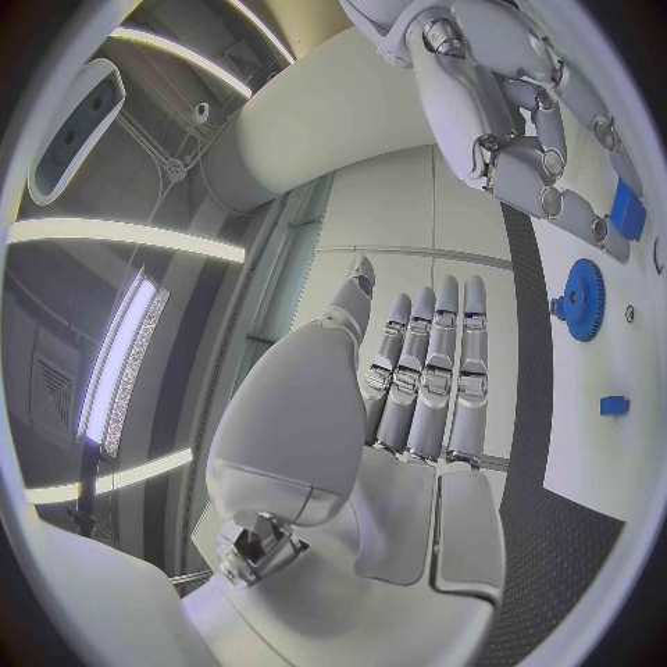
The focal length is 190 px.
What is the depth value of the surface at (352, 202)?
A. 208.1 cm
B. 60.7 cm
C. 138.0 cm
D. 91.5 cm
C.

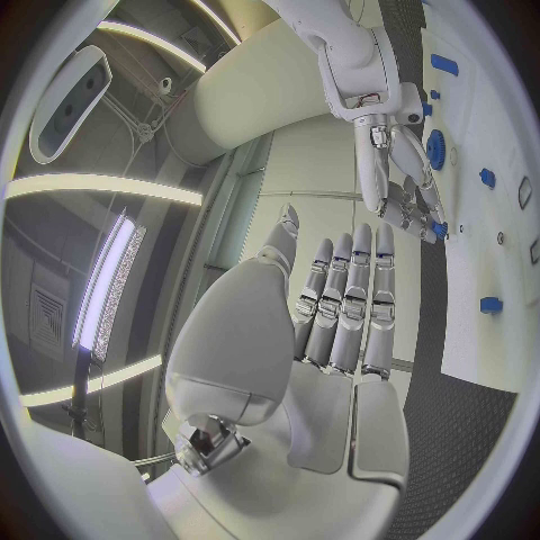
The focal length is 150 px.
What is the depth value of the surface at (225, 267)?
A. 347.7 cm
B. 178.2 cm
B.

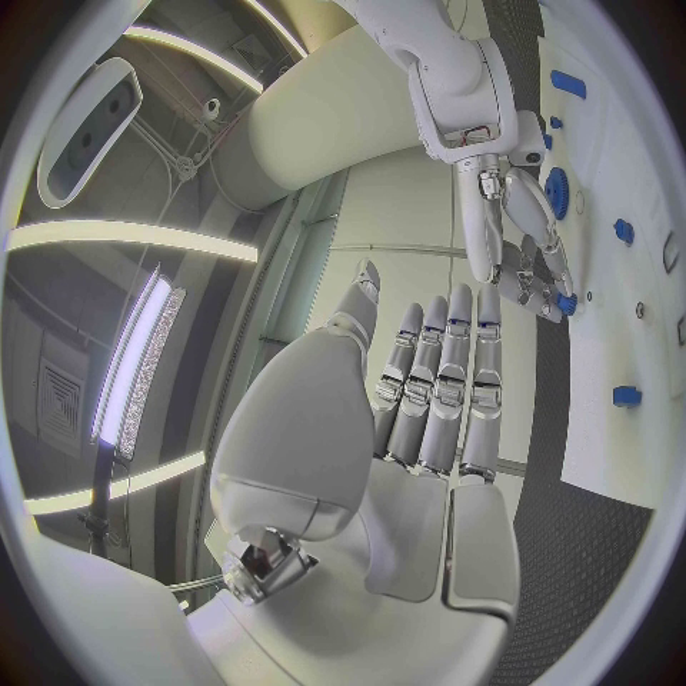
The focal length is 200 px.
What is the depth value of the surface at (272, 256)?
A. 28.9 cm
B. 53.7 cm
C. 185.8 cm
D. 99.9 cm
C.

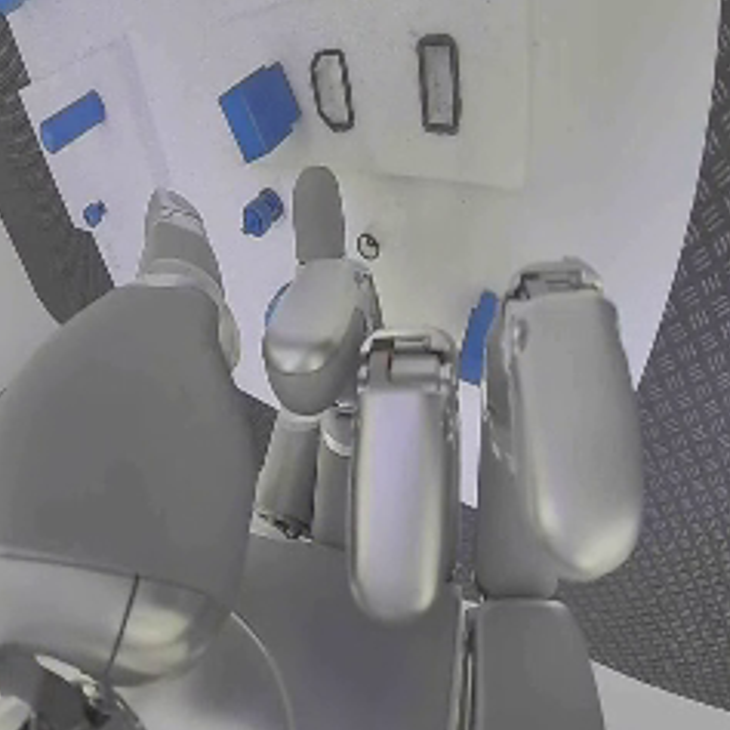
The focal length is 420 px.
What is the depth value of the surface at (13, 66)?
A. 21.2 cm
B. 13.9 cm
A.

